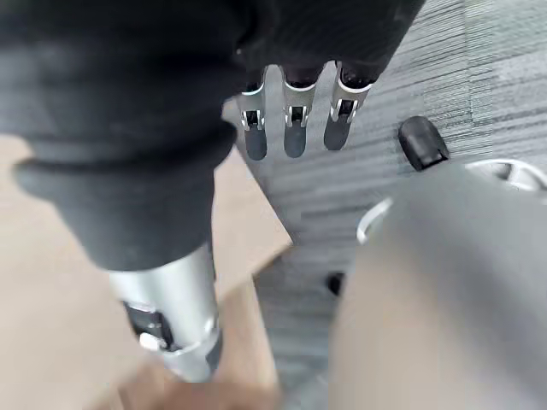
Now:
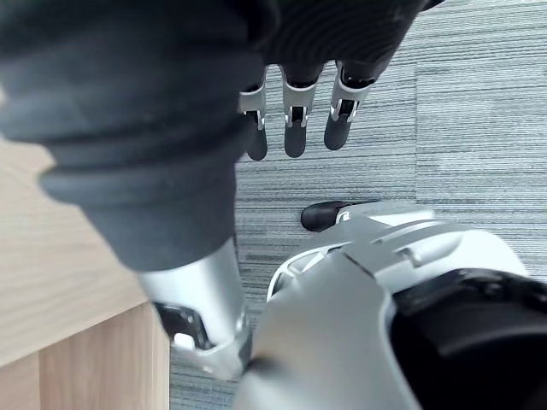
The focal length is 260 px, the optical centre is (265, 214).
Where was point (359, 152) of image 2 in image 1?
[400, 82]
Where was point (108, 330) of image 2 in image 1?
hidden
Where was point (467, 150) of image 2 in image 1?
[534, 50]
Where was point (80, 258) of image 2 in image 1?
hidden
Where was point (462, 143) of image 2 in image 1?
[527, 42]
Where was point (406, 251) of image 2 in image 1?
moved
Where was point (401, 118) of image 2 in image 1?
[447, 29]
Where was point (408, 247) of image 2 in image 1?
moved
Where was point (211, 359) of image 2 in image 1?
on the gripper
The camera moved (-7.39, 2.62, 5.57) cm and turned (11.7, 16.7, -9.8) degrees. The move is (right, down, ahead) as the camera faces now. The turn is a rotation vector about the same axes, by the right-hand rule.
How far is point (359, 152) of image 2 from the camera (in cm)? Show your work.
Same point in image 1: (400, 82)
Lens distortion: small
With the camera's turn undone = (400, 82) rotated by (-11.7, -16.7, 9.8) degrees = (321, 167)
Parallax in x = 321 - 359 = -38 px
Pixels from centre = 321 - 265 = 56 px
Depth = (focal length · move right - pixels from centre · move ahead) / parallax = (260 · (-7.39) - 56 · 5.57) / (-38) = (-1921.4 - 311.92) / (-38) = -2233.32 / (-38) = 58.8 cm
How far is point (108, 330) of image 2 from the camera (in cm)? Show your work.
Same point in image 1: hidden, so can't triangulate
Estimated depth ≈ 65.4 cm
